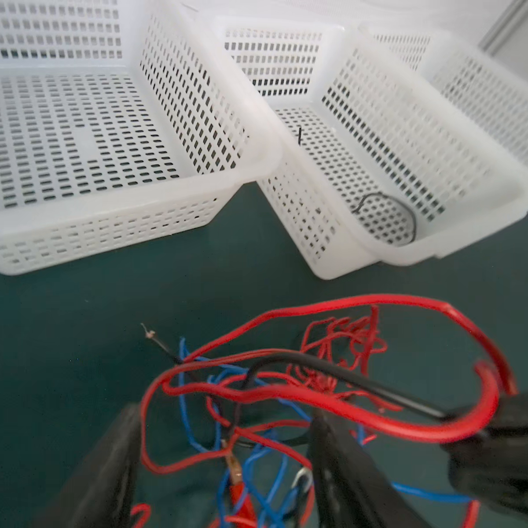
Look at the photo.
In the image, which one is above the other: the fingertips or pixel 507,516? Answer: the fingertips
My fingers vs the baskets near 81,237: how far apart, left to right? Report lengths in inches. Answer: left: 4.0 in
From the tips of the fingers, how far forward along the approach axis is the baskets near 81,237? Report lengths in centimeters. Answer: 13.9 cm
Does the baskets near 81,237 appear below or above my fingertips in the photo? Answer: above
